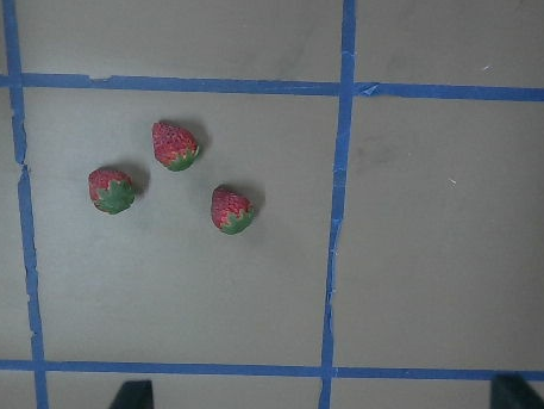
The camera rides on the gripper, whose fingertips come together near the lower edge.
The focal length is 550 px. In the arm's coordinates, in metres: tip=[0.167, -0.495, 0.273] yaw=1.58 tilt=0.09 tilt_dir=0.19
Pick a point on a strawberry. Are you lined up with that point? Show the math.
Strawberry: at (175, 147)
Where the gripper would land: (289, 197)
Gap right in the image ≈ -0.081 m
Gap up in the image ≈ 0.045 m
Image right, in the arm's axes = (cos(yaw), sin(yaw)) = (cos(1.58), sin(1.58)) = (-0.009, 1.000)
Image up, in the arm's axes = (-sin(yaw), cos(yaw)) = (-1.000, -0.009)
Move = gap right × image right + gap up × image up = -0.081 × (-0.009, 1.000) + 0.045 × (-1.000, -0.009) = (-0.044, -0.081) m
New position = tip + move = (0.167, -0.495) + (-0.044, -0.081) = (0.123, -0.576) m
Length of the move = √((-0.044)² + (-0.081)²) = 0.092 m
Lined up (within 0.02 m)? 0.092 ≥ 0.02, so no
